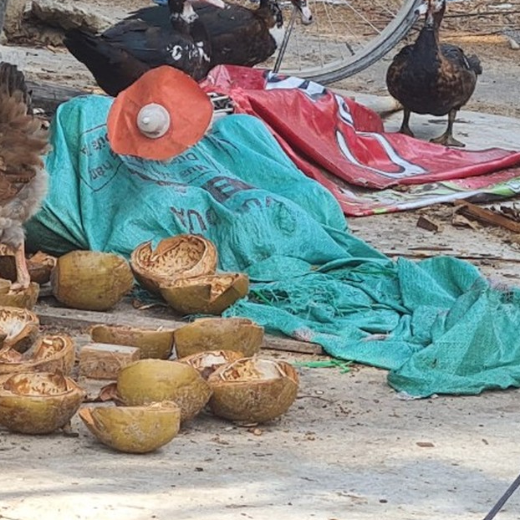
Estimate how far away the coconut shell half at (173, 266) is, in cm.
487.5
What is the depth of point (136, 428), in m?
3.35
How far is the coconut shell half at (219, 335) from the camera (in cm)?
407.8
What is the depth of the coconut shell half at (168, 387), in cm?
354.9
